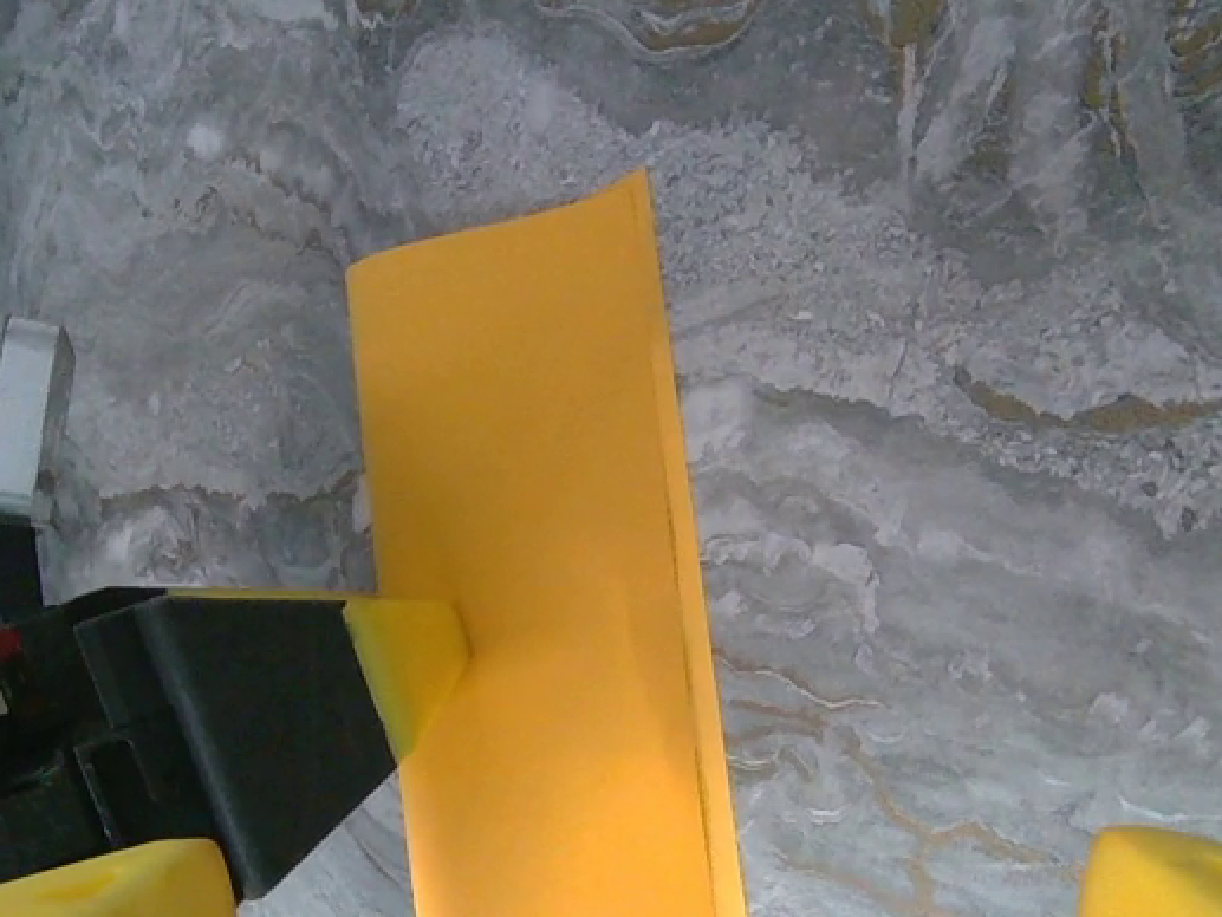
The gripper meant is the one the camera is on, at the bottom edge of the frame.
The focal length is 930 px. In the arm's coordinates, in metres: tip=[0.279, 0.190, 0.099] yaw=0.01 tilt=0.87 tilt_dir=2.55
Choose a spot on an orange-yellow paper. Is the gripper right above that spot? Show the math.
Orange-yellow paper: at (575, 854)
Spot straight below the gripper: (1004, 739)
Error right in the image ≈ -0.106 m
Error up in the image ≈ -0.042 m
Image right, in the arm's axes = (cos(yaw), sin(yaw)) = (cos(0.01), sin(0.01)) = (1.000, 0.010)
Image up, in the arm's axes = (-sin(yaw), cos(yaw)) = (-0.010, 1.000)
Move = error right × image right + error up × image up = -0.106 × (1.000, 0.010) + (-0.042) × (-0.010, 1.000) = (-0.106, -0.043) m
Goal = tip + move = (0.279, 0.190) + (-0.106, -0.043) = (0.173, 0.147) m
Length of the move = √((-0.106)² + (-0.043)²) = 0.114 m
Lined up (within 0.02 m)? 0.114 ≥ 0.02, so no
